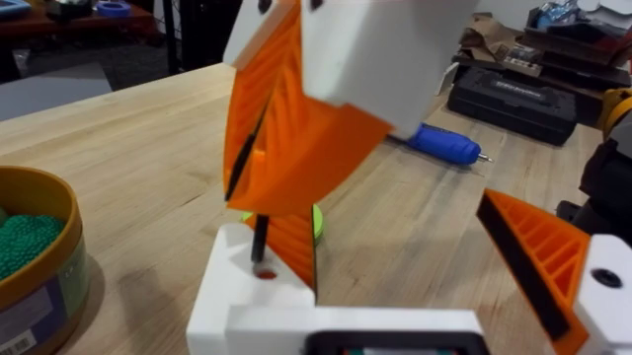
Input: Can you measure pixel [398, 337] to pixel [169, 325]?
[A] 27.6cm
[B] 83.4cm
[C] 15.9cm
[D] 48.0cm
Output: [A]
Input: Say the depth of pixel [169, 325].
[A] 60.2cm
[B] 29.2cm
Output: [B]
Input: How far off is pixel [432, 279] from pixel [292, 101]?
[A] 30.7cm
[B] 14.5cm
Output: [A]
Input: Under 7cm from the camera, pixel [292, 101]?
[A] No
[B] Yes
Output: [A]
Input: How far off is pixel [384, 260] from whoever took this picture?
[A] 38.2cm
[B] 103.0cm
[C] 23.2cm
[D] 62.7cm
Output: [A]
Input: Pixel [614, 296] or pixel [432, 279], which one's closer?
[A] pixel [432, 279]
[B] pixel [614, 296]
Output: [B]
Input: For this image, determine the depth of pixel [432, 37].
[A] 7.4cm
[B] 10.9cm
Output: [B]
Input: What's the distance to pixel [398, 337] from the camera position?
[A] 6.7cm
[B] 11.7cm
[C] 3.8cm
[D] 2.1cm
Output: [A]
